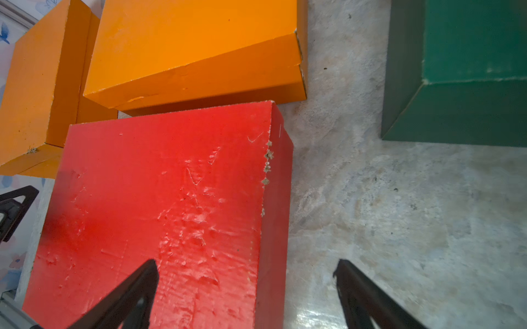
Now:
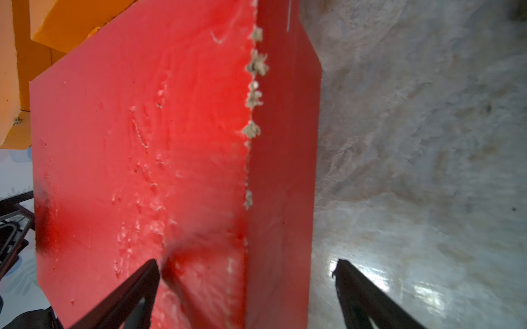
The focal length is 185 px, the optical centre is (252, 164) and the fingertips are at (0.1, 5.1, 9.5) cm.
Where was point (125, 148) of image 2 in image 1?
[177, 184]
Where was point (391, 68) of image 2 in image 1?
[330, 151]
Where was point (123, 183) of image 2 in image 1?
[172, 206]
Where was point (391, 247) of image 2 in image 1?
[336, 260]
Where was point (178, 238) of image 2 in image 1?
[216, 238]
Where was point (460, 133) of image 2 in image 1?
[364, 190]
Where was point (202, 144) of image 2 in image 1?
[238, 185]
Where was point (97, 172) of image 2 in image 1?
[145, 200]
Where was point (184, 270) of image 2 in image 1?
[217, 257]
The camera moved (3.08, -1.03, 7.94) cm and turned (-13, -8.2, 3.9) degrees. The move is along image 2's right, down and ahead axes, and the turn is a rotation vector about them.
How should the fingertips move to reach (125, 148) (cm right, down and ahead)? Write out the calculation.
In image 1: (177, 184)
Lens distortion: small
Without the rotation = (177, 184) rotated by (13, 8.2, -3.9) degrees = (207, 146)
Disparity in x = 207 - 125 = 82 px
Pixels from centre = 207 - 252 = -45 px
Depth = (focal length · move right - pixels from centre · move ahead) / disparity = (185 · 3.08 - (-45) · 7.94) / 82 = (569.8 - (-357.3)) / 82 = 927.1 / 82 = 11.3 cm
Right of the camera = (x - centre x) · depth / focal length = (125 - 252) · 11.3 / 185 = -7.8 cm
Down from the camera = (y - centre y) · depth / focal length = (148 - 164) · 11.3 / 185 = -1.0 cm
Offset = (right, down, depth) - fingertips = (-7.8, -1.0, 11.3) - (0.1, 5.1, 9.5) = (-7.9, -6.1, 1.8) cm
If I closed now, would that point be between the fingertips? no
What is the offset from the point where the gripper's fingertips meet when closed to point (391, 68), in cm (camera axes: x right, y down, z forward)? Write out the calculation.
In image 1: (330, 151)
Lens distortion: small, but non-square pixels can throw off triangulation
Depth ≈ 13.6 cm
Right of the camera ≈ 10.3 cm
Down from the camera ≈ -6.6 cm
Offset = (right, down, depth) - fingertips = (10.3, -6.6, 13.6) - (0.1, 5.1, 9.5) = (10.2, -11.7, 4.1) cm
If I closed now, would that point be between the fingertips? no
